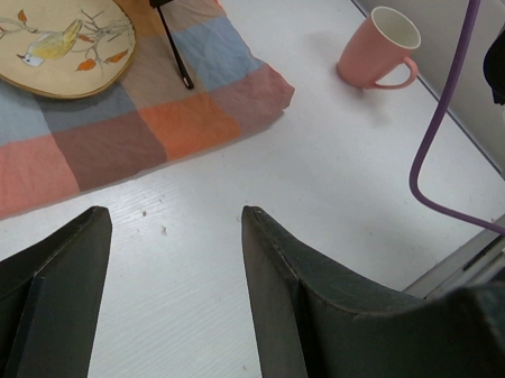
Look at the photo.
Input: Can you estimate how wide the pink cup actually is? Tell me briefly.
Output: From the image, the width of the pink cup is estimated at 10.1 centimetres.
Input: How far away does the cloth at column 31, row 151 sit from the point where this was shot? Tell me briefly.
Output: The cloth at column 31, row 151 sits 44.7 centimetres from the camera.
